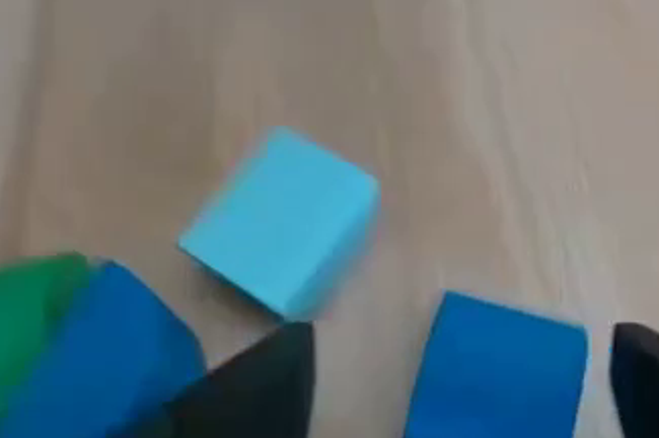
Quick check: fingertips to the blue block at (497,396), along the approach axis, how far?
The blue block at (497,396): 1.2 cm.
